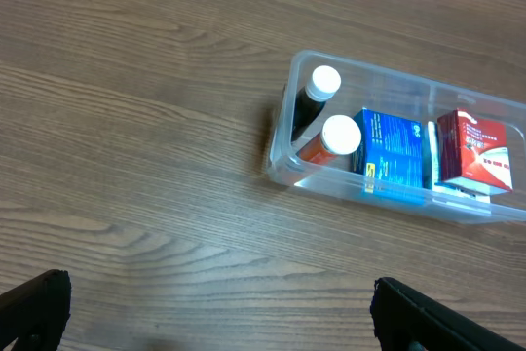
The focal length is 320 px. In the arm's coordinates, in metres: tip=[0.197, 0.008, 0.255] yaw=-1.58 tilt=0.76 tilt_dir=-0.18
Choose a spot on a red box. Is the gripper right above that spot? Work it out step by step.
Red box: at (475, 167)
Where the gripper would land: (180, 275)
Error right in the picture ≈ 0.319 m
Error up in the picture ≈ 0.117 m
Picture right, in the arm's axes = (cos(yaw), sin(yaw)) = (cos(-1.58), sin(-1.58)) = (-0.009, -1.000)
Picture up, in the arm's axes = (-sin(yaw), cos(yaw)) = (1.000, -0.009)
Move = error right × picture right + error up × picture up = 0.319 × (-0.009, -1.000) + 0.117 × (1.000, -0.009) = (0.114, -0.320) m
New position = tip + move = (0.197, 0.008) + (0.114, -0.320) = (0.311, -0.312) m
Length of the move = √(0.114² + (-0.320)²) = 0.340 m
Lined up (within 0.02 m)? 0.340 ≥ 0.02, so no
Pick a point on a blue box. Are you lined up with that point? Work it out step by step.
Blue box: at (387, 159)
Where the gripper would land: (180, 275)
Error right in the picture ≈ 0.241 m
Error up in the picture ≈ 0.135 m
Picture right, in the arm's axes = (cos(yaw), sin(yaw)) = (cos(-1.58), sin(-1.58)) = (-0.009, -1.000)
Picture up, in the arm's axes = (-sin(yaw), cos(yaw)) = (1.000, -0.009)
Move = error right × picture right + error up × picture up = 0.241 × (-0.009, -1.000) + 0.135 × (1.000, -0.009) = (0.133, -0.242) m
New position = tip + move = (0.197, 0.008) + (0.133, -0.242) = (0.330, -0.234) m
Length of the move = √(0.133² + (-0.242)²) = 0.276 m
Lined up (within 0.02 m)? 0.276 ≥ 0.02, so no
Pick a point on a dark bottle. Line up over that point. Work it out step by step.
Dark bottle: at (321, 87)
Where the gripper would land: (180, 275)
Error right in the picture ≈ 0.122 m
Error up in the picture ≈ 0.174 m
Picture right, in the arm's axes = (cos(yaw), sin(yaw)) = (cos(-1.58), sin(-1.58)) = (-0.009, -1.000)
Picture up, in the arm's axes = (-sin(yaw), cos(yaw)) = (1.000, -0.009)
Move = error right × picture right + error up × picture up = 0.122 × (-0.009, -1.000) + 0.174 × (1.000, -0.009) = (0.173, -0.124) m
New position = tip + move = (0.197, 0.008) + (0.173, -0.124) = (0.370, -0.116) m
Length of the move = √(0.173² + (-0.124)²) = 0.213 m
Lined up before moving (within 0.02 m)? 0.213 ≥ 0.02, so no
